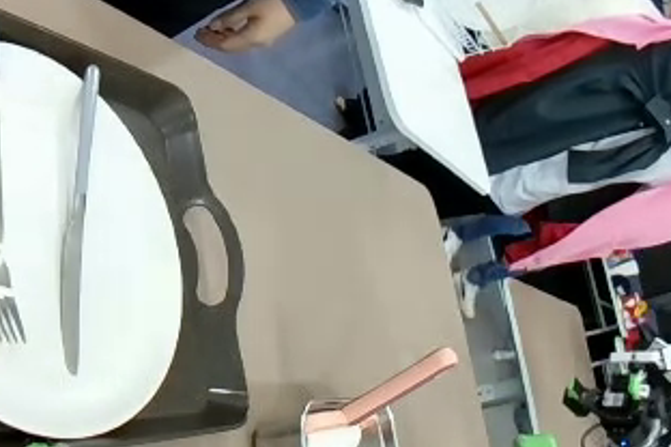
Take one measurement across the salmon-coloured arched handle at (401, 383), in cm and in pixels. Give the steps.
Physical size ≈ 13.5 cm
Edge pixels: (309, 431), (456, 356)
Apparent size = √((456 - 309)² + (431 - 356)²) = 165 px
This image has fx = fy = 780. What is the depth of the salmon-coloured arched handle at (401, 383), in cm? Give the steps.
Depth = focal length × physical size / apparent size = 780 × 13.5 / 165 = 63.8 cm
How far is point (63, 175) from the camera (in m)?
0.510
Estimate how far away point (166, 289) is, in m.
0.561
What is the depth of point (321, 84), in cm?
319.5
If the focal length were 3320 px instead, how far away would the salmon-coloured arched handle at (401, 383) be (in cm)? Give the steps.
Depth = focal length × physical size / apparent size = 3320 × 13.5 / 165 = 271.6 cm
